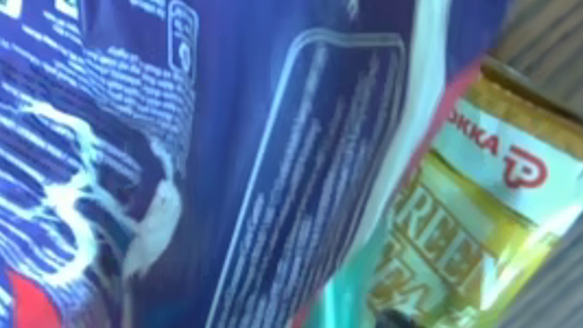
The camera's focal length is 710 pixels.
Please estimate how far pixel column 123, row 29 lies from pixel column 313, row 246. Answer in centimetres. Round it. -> roughly 5 cm
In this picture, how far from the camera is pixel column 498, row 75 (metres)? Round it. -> roughly 0.18 m
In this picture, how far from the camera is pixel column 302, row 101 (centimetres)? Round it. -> roughly 10 cm
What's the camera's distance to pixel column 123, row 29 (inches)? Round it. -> roughly 4 in
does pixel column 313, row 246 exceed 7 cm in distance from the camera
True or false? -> true
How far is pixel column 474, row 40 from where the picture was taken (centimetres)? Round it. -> roughly 12 cm
